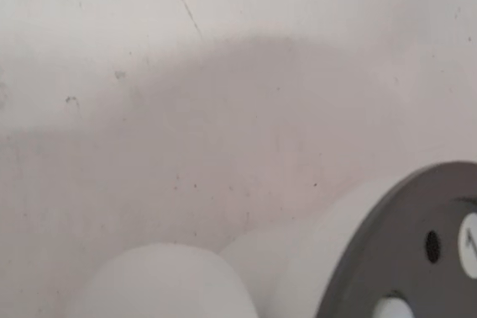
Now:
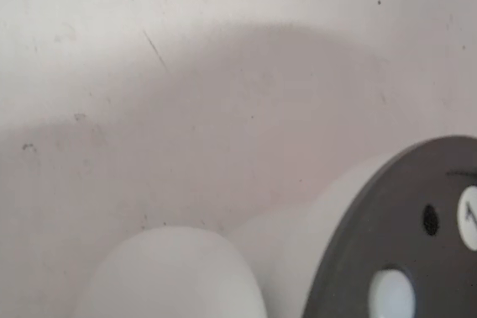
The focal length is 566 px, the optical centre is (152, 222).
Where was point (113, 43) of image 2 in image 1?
[152, 5]
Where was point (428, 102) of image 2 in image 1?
[436, 90]
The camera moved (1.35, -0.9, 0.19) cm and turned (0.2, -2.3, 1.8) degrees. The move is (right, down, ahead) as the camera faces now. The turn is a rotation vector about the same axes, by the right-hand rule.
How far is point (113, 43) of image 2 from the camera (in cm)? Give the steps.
Same point in image 1: (152, 5)
Lens distortion: small, but non-square pixels can throw off triangulation
Depth by eye ≈ 13.9 cm
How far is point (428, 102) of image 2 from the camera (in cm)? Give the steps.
Same point in image 1: (436, 90)
Lens distortion: small, but non-square pixels can throw off triangulation
Depth by eye ≈ 22.1 cm
